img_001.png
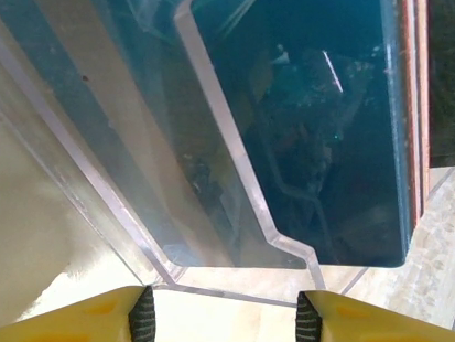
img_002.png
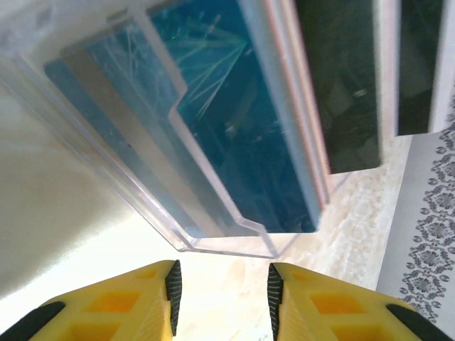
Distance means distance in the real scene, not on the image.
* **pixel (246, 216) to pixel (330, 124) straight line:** 4 centimetres
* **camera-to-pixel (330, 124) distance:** 10 centimetres
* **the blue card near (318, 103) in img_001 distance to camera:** 6 centimetres
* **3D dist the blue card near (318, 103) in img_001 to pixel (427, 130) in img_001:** 3 centimetres
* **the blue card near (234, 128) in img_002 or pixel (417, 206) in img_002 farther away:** pixel (417, 206) in img_002
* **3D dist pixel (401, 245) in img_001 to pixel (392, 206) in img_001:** 1 centimetre
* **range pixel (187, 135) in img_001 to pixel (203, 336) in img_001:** 9 centimetres
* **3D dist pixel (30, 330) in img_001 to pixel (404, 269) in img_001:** 30 centimetres
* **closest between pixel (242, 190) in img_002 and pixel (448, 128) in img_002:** pixel (242, 190) in img_002
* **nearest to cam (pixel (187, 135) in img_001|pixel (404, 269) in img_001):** pixel (187, 135) in img_001
